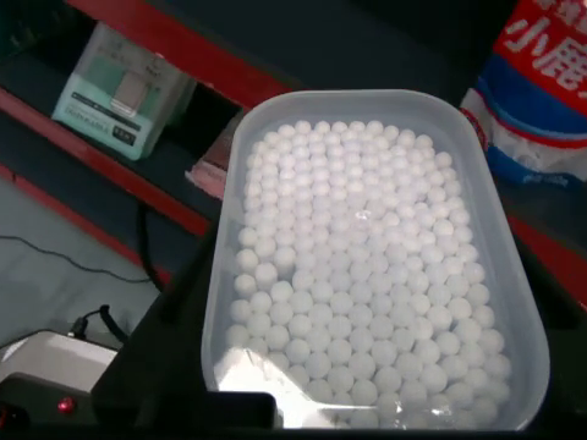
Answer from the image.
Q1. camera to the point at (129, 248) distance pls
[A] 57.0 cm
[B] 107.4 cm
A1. [B] 107.4 cm

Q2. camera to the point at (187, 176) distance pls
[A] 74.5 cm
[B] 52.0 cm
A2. [A] 74.5 cm

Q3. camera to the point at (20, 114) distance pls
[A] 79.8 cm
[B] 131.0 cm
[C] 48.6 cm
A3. [A] 79.8 cm

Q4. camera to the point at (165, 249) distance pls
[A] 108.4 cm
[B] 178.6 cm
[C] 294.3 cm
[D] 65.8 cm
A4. [A] 108.4 cm

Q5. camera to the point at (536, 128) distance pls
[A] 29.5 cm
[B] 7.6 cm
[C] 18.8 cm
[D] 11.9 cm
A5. [A] 29.5 cm

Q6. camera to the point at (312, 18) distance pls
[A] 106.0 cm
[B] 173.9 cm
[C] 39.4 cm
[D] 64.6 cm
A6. [C] 39.4 cm

